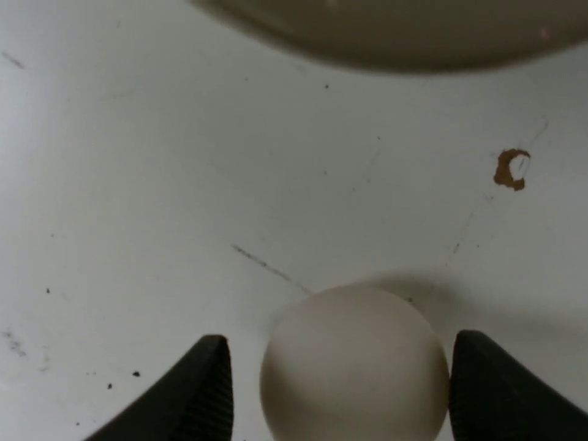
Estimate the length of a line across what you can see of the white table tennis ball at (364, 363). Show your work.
Real size ≈ 3.8 cm
Endpoints: (263, 363), (446, 363)
Size in the image = 446 − 263 = 183 px
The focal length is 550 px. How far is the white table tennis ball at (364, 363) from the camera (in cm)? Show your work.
Distance = focal length × real size ÷ size in the image = 550 × 3.8 ÷ 183 = 11.4 cm
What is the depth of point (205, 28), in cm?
12.7
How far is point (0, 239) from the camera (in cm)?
13.1
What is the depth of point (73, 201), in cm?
13.1
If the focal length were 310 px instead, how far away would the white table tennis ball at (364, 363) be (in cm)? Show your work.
Distance = focal length × real size ÷ size in the image = 310 × 3.8 ÷ 183 = 6.4 cm
